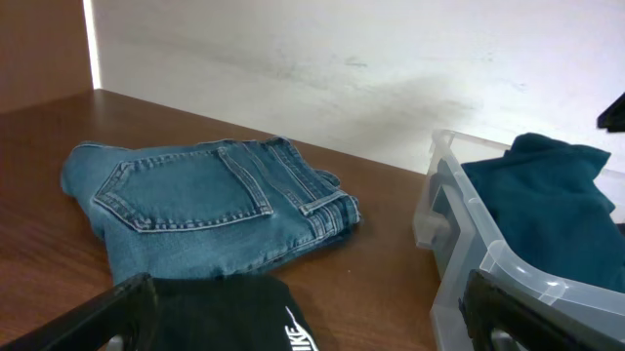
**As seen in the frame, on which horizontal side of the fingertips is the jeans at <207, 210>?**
left

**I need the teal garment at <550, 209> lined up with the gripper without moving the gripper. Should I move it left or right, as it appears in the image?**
left

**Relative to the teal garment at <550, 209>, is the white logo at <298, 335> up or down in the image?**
down

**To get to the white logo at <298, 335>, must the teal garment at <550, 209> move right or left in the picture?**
left

